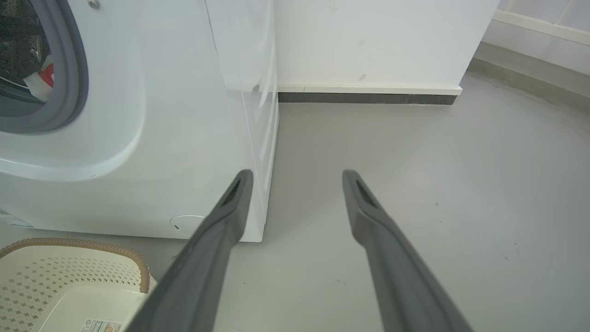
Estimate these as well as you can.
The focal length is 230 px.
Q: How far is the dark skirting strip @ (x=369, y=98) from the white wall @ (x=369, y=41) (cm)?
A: 21.0
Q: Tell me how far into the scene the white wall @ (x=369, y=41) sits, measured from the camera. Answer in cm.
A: 72.3
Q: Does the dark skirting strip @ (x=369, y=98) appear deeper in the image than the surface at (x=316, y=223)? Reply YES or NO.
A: YES
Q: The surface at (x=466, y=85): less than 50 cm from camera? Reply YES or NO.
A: NO
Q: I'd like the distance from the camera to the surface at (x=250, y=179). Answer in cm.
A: 10.7
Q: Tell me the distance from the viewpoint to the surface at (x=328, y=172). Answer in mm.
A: 653
